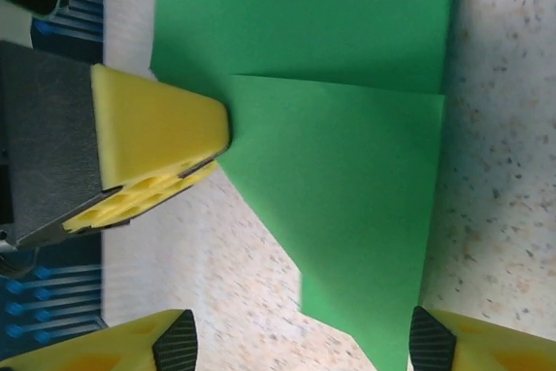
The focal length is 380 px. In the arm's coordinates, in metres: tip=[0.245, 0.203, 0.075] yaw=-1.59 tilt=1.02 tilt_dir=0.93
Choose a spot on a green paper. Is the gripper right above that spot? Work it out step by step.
Green paper: pixel (337, 176)
Where the gripper would land: (458, 290)
Error right in the image ≈ -0.015 m
Error up in the image ≈ 0.040 m
Image right, in the arm's axes = (cos(yaw), sin(yaw)) = (cos(-1.59), sin(-1.59)) = (-0.019, -1.000)
Image up, in the arm's axes = (-sin(yaw), cos(yaw)) = (1.000, -0.019)
Move = error right · image right + error up · image up = -0.015 · (-0.019, -1.000) + 0.040 · (1.000, -0.019) = (0.040, 0.014) m
New position = tip + move = (0.245, 0.203) + (0.040, 0.014) = (0.285, 0.217) m
Length of the move = √(0.040² + 0.014²) = 0.042 m
Lined up (within 0.02 m)? 0.042 ≥ 0.02, so no
